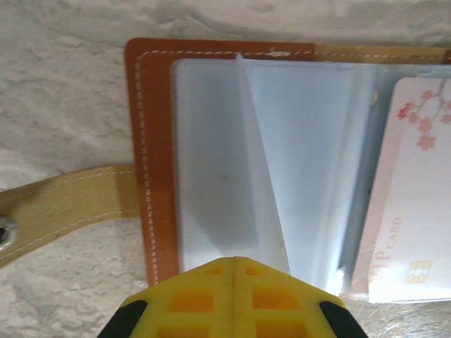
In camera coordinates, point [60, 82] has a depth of 8.9 cm.
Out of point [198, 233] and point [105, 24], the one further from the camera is point [198, 233].
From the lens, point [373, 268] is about 11.0 cm away.
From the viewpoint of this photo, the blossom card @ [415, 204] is 10.0 cm away.
